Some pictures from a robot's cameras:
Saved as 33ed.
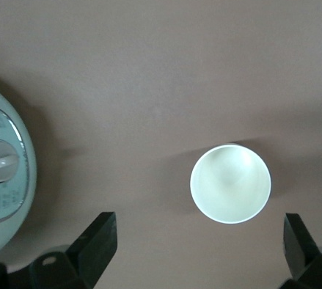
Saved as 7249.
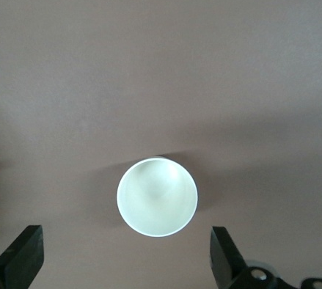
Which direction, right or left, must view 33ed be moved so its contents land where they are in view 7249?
left
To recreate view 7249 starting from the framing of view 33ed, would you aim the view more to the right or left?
right
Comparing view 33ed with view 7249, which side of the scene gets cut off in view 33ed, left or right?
right
